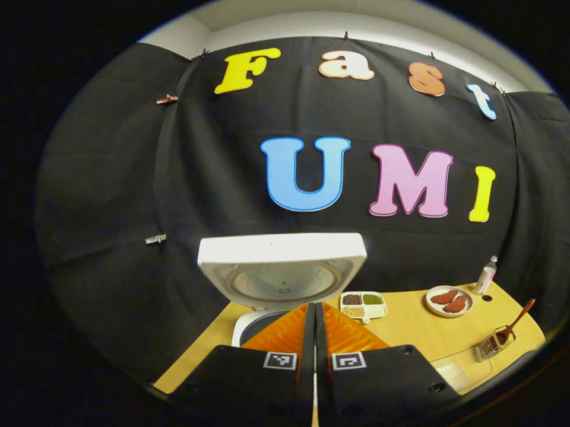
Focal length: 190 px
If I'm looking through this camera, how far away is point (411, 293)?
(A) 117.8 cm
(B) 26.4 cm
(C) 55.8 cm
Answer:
(C)
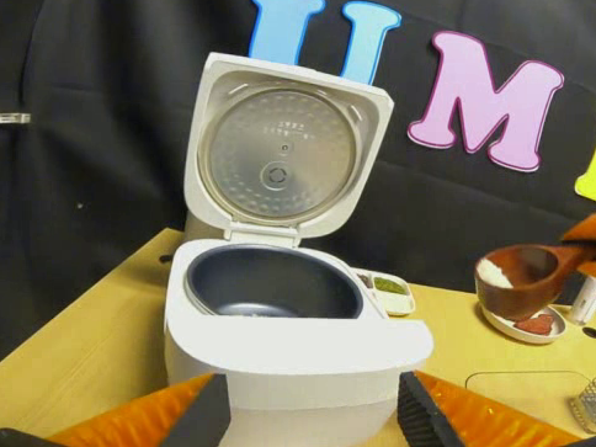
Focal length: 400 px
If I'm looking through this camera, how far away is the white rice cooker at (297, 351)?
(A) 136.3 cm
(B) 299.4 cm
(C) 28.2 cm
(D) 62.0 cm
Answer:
(C)
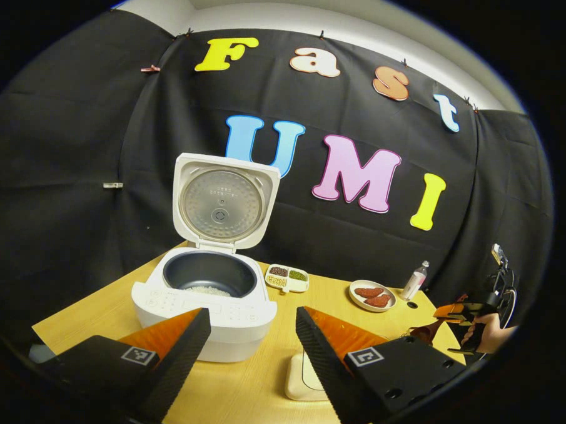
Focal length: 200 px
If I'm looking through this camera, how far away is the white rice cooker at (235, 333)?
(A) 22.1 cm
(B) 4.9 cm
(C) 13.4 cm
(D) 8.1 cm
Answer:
(A)
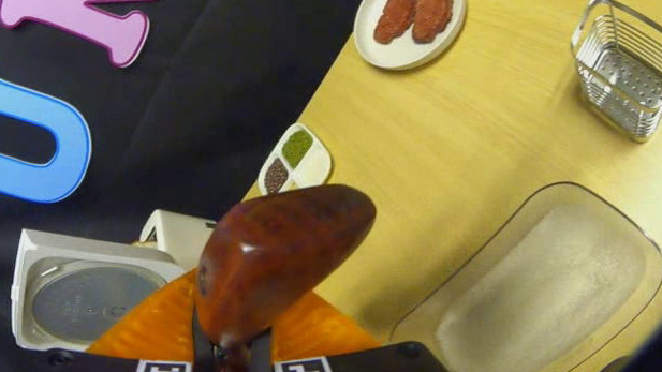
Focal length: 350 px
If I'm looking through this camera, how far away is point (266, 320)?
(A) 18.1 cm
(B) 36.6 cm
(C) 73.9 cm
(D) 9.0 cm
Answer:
(D)
